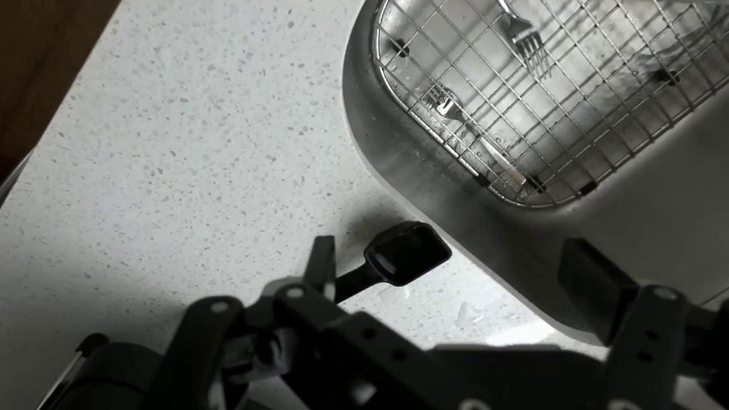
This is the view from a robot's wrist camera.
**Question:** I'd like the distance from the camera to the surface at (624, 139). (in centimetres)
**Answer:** Roughly 53.0 cm.

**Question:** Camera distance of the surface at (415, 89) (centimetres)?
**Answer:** Roughly 49.0 cm.

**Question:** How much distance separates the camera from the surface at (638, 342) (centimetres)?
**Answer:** Depth: 8.9 cm.

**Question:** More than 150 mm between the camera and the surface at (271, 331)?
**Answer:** Nope.

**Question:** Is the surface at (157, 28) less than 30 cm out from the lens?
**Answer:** Yep.

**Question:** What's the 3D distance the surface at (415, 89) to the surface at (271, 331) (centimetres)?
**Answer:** It comes to 42.3 cm.

